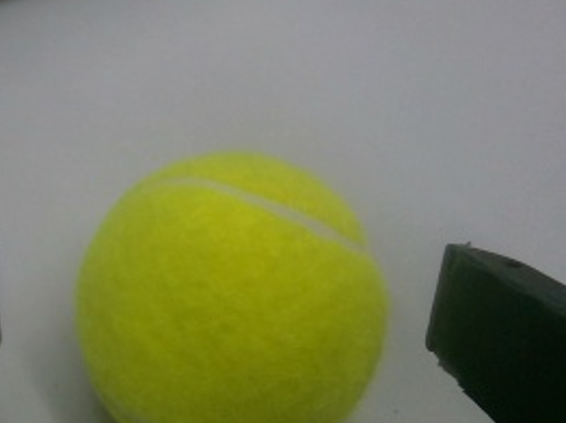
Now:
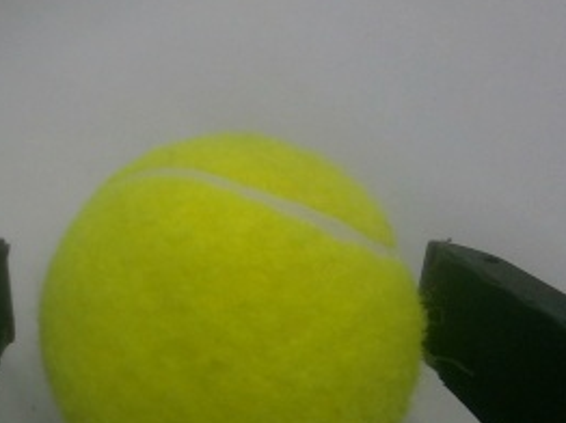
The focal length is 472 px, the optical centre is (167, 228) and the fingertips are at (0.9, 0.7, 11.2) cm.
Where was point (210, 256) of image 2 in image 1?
[221, 245]
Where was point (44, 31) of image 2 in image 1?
[64, 52]
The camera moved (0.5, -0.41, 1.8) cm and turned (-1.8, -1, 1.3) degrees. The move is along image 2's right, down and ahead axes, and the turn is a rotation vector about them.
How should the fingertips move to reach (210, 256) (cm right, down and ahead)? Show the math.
Match in image 1: (221, 245)
Lens distortion: small
With the camera's turn undone = (221, 245) rotated by (1.8, 1, -1.3) degrees = (230, 229)
Parallax in y = 229 − 256 = -27 px
Pixels from centre = 229 − 228 = 1 px
Depth = (focal length × move down − pixels from centre × move ahead) ÷ parallax = (472 × (-0.41) − 1 × 1.8) ÷ (-27) = (-193.52 − 1.8) ÷ (-27) = -195.32 ÷ (-27) = 7.2 cm
Right of the camera = (x − centre x) × depth ÷ focal length = (210 − 167) × 7.2 ÷ 472 = 0.7 cm
Down from the camera = (y − centre y) × depth ÷ focal length = (256 − 228) × 7.2 ÷ 472 = 0.4 cm
Offset = (right, down, depth) − fingertips = (0.7, 0.4, 7.2) − (0.9, 0.7, 11.2) = (-0.2, -0.3, -4.0) cm
If I closed now, would that point be between the fingertips? maybe
